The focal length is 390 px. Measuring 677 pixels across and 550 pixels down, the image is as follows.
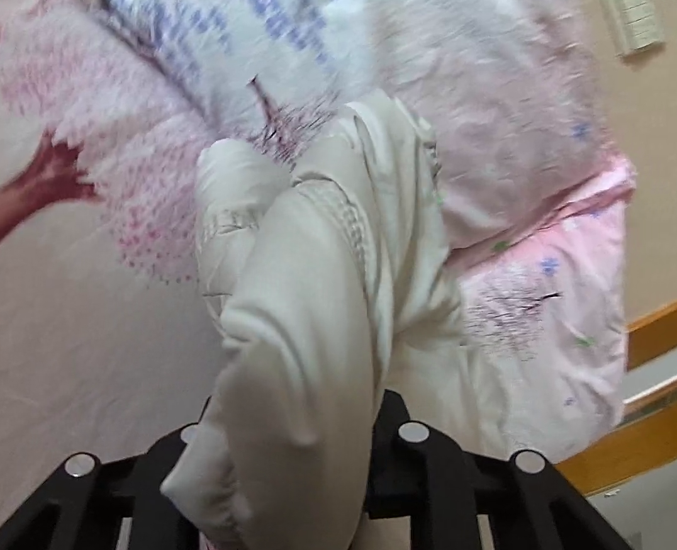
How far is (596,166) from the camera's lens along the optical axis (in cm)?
37.5

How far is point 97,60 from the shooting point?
0.184 metres

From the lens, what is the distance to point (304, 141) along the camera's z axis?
0.266 m

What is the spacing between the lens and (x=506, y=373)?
0.461 meters

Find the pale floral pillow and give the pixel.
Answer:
(370,13)

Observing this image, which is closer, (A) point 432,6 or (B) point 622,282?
(A) point 432,6

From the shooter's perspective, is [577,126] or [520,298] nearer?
[577,126]

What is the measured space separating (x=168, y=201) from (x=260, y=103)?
0.314 feet

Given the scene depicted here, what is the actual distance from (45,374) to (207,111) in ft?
0.699

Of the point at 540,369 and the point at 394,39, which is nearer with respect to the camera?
the point at 394,39

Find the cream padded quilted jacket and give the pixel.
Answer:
(326, 296)

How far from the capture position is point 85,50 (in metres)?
0.175

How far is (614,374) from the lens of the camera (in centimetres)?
46.7

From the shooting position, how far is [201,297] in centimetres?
21.1

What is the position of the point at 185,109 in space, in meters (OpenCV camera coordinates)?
(-0.112, -0.124, 0.252)

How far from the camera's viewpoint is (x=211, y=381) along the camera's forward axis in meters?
0.195

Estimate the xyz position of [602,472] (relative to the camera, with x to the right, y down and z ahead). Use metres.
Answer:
(1.269, 0.928, 1.329)

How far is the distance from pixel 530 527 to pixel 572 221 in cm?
46.7

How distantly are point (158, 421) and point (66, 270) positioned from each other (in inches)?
3.15
